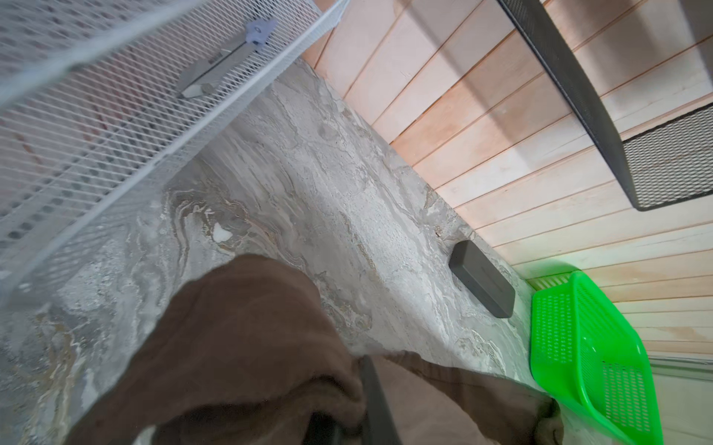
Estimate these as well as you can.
- At what distance from the camera does point (557, 202) appear?
A: 0.46 meters
B: 1.13 meters
C: 0.72 meters
D: 1.77 meters
- A
- Quick one: depth of point (227, 167)?
A: 0.63 meters
B: 0.31 meters
- B
- depth from camera for point (585, 351)
A: 0.16 meters
B: 0.33 meters
C: 0.65 meters
D: 1.30 meters
- C
